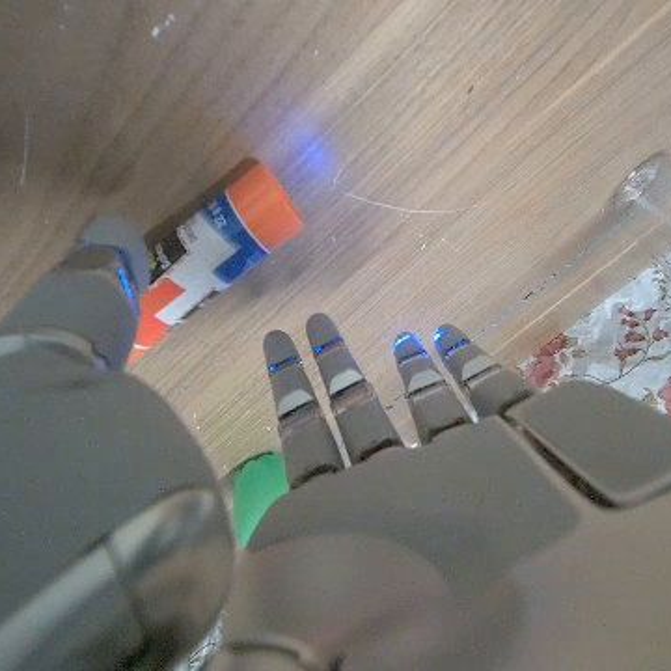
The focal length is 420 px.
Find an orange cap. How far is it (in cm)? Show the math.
Location: (260, 198)
Endpoints: (244, 220), (284, 192)
Span in the image = √((284 - 244)² + (220 - 192)²) = 49 px
Physical span ≈ 1.7 cm
Distance = focal length × physical span / span in the image = 420 × 1.7 / 49 = 14.6 cm
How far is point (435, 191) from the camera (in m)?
0.23
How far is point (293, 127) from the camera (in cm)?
15.8
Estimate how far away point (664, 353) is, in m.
0.59
